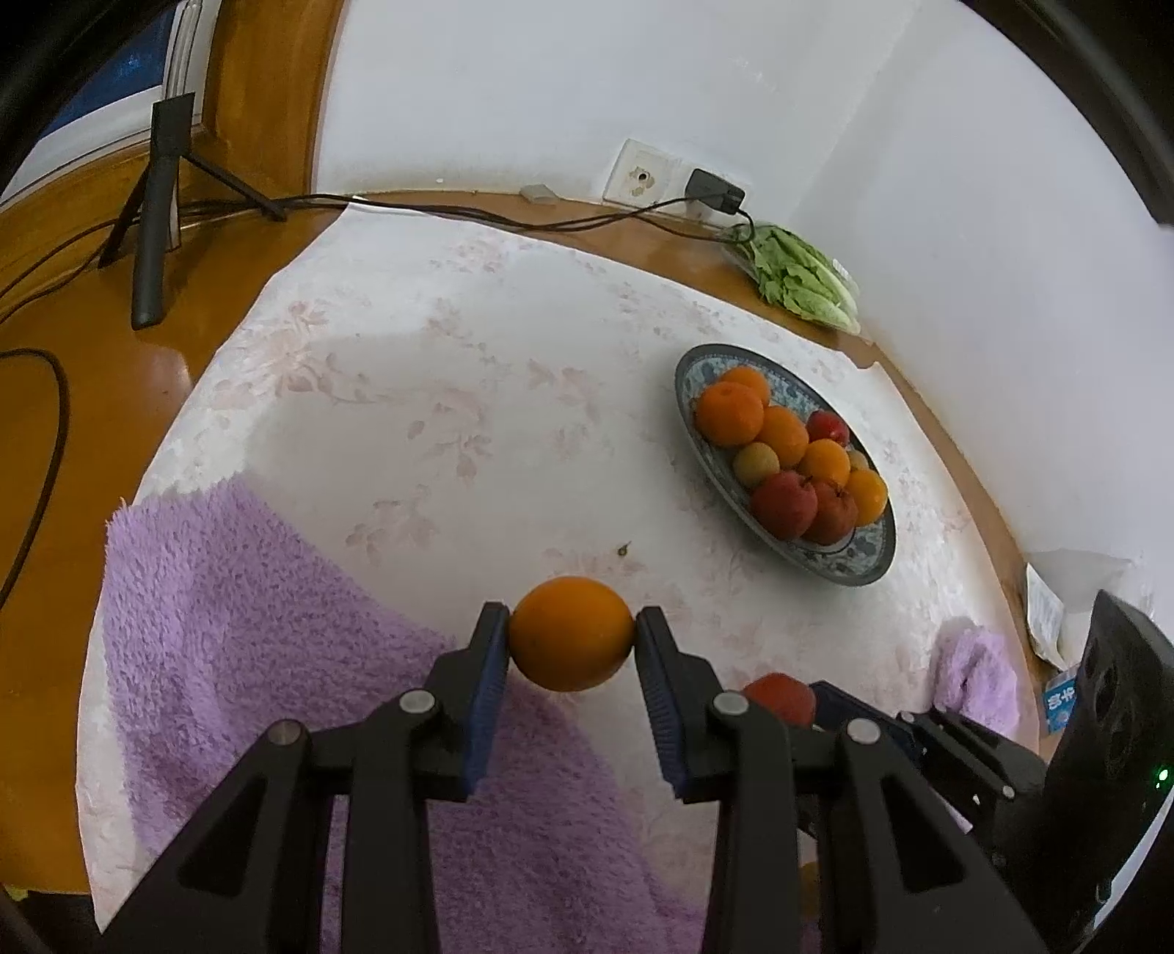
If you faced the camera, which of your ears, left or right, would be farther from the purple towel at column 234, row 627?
Left.
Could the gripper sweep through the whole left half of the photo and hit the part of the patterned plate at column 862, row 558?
No.
